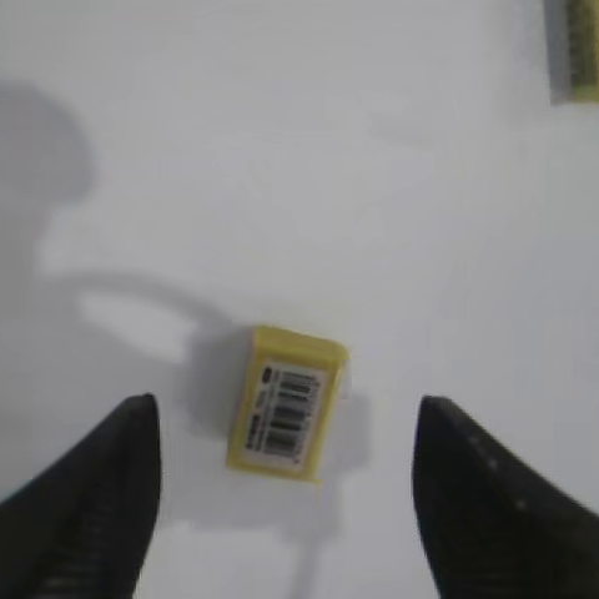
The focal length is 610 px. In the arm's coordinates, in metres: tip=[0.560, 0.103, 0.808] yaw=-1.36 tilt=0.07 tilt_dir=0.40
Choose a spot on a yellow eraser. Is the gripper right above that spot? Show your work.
Yellow eraser: at (285, 402)
Going straight down, the gripper lands at: (286, 403)
Offset right in the picture ≈ 0.000 m
Offset up in the picture ≈ 0.001 m
Picture right, in the arm's axes = (cos(yaw), sin(yaw)) = (cos(-1.36), sin(-1.36)) = (0.209, -0.978)
Picture up, in the arm's axes = (-sin(yaw), cos(yaw)) = (0.978, 0.209)
Move = offset right · picture right + offset up · picture up = 0.000 · (0.209, -0.978) + 0.001 · (0.978, 0.209) = (0.001, 0.000) m
New position = tip + move = (0.560, 0.103) + (0.001, 0.000) = (0.561, 0.103) m
Length of the move = √(0.001² + 0.000²) = 0.001 m
Lined up (within 0.02 m)? 0.001 < 0.02, so yes
